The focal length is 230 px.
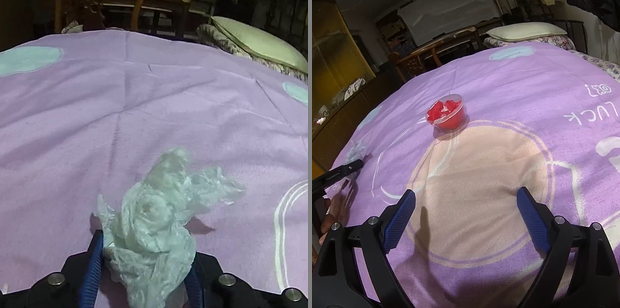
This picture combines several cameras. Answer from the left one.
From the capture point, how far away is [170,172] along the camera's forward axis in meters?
0.109

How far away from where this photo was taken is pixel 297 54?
1.163 m

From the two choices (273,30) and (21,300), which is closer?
(21,300)

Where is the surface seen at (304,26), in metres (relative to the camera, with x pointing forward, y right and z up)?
(1.364, 1.251, 1.096)

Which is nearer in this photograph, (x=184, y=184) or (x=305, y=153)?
(x=184, y=184)

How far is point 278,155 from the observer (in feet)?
0.712

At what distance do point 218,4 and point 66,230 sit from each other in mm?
3491

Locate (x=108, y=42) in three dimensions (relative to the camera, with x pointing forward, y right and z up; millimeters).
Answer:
(432, -92, 237)

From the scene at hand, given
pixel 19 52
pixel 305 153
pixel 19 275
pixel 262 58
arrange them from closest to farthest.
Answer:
pixel 19 275 → pixel 305 153 → pixel 19 52 → pixel 262 58

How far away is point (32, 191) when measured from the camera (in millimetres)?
134

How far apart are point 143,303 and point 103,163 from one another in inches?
4.25

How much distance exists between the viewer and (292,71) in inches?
45.19

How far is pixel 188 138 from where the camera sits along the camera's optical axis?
8.15 inches

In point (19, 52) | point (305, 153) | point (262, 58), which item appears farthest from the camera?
point (262, 58)

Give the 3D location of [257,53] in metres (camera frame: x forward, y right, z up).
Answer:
(1.034, 0.547, 0.543)

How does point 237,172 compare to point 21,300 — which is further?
point 237,172

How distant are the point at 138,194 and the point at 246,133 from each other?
176 millimetres

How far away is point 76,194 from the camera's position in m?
0.140

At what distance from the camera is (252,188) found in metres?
0.171

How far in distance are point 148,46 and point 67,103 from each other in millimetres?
296

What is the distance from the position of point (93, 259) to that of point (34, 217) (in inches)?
2.42

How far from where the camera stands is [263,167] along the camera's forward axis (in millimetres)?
193

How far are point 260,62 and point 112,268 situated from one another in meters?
1.257
